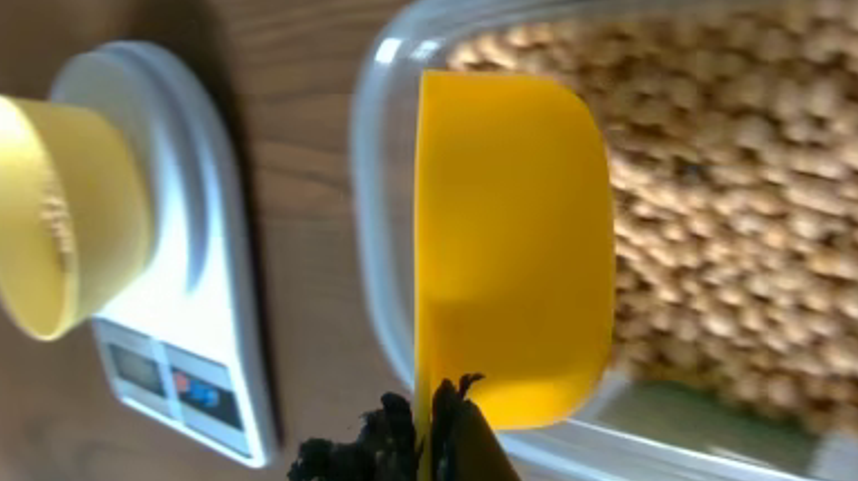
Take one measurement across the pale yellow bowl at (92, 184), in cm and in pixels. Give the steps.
Actual size ≈ 10.0 cm
Edge pixels: (38, 102), (81, 319)
Size in pixels = √((81 − 38)² + (319 − 102)²) = 221 px
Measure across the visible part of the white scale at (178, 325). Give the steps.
Actual size ≈ 22.1 cm
Edge pixels: (127, 42), (200, 441)
Size in pixels = √((200 − 127)² + (441 − 42)²) = 406 px
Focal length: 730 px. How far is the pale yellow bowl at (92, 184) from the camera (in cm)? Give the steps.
Distance from the camera = focal length × actual size ÷ size in pixels = 730 × 10.0 ÷ 221 = 33.0 cm
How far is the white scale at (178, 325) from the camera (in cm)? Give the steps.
Distance from the camera = focal length × actual size ÷ size in pixels = 730 × 22.1 ÷ 406 = 39.7 cm
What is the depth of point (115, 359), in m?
0.455
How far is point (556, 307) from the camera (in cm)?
11.6
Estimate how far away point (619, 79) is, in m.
0.170
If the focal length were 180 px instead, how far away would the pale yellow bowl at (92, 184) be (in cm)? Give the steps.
Distance from the camera = focal length × actual size ÷ size in pixels = 180 × 10.0 ÷ 221 = 8.1 cm
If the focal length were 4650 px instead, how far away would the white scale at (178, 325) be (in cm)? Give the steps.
Distance from the camera = focal length × actual size ÷ size in pixels = 4650 × 22.1 ÷ 406 = 253.1 cm
